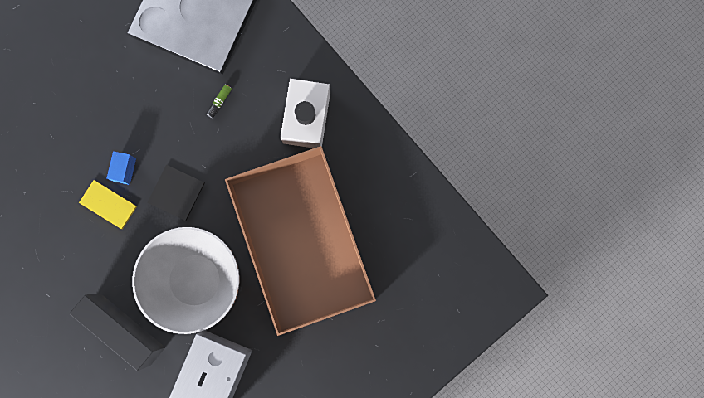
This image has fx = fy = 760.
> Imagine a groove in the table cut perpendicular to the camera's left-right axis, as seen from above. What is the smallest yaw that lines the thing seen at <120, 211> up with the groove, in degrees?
about 59°
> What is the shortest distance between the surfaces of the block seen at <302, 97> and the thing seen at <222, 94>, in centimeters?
about 7.3 cm
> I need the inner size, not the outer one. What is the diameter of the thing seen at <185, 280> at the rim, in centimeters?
about 11.7 cm
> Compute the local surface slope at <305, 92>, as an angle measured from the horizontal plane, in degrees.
about 0°
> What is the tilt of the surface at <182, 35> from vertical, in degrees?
about 90°
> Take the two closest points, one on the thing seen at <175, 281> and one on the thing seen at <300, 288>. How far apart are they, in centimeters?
about 1.7 cm
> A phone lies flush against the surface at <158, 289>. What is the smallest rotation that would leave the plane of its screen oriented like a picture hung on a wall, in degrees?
about 44°
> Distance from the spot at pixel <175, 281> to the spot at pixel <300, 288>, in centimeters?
about 15.2 cm
